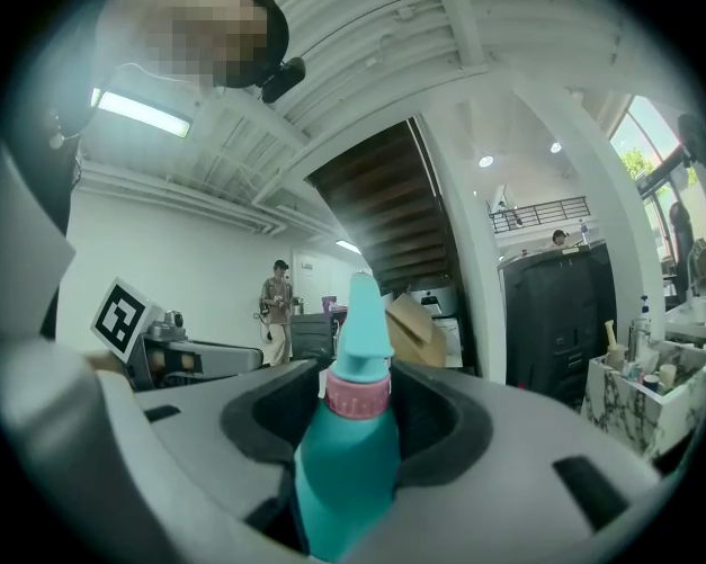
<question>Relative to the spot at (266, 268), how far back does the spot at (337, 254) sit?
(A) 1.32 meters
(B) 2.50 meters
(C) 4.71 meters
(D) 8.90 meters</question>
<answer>A</answer>
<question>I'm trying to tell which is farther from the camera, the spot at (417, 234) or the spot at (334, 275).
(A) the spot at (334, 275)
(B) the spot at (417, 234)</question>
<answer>A</answer>
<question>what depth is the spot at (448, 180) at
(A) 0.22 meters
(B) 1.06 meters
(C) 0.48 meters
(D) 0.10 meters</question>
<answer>B</answer>
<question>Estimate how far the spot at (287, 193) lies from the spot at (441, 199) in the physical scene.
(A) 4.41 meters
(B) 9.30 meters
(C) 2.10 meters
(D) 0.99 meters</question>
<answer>C</answer>
